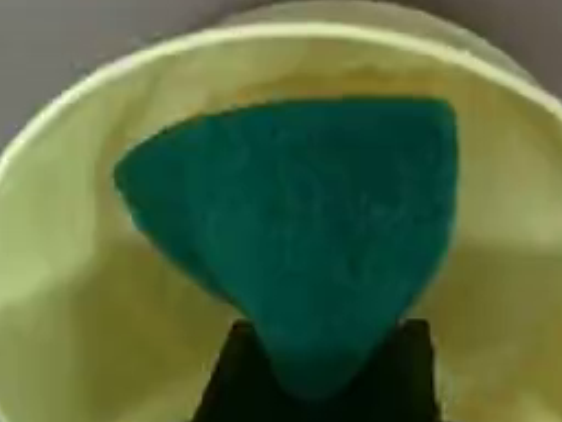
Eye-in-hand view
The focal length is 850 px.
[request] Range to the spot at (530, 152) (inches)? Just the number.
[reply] 6.3
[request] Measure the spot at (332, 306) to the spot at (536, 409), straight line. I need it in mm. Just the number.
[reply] 59
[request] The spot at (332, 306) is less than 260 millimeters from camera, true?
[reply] Yes.
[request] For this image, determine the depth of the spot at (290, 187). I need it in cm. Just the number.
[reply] 13.7
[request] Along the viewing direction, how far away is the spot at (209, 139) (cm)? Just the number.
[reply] 14.3
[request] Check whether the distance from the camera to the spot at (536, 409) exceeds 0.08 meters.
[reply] Yes.
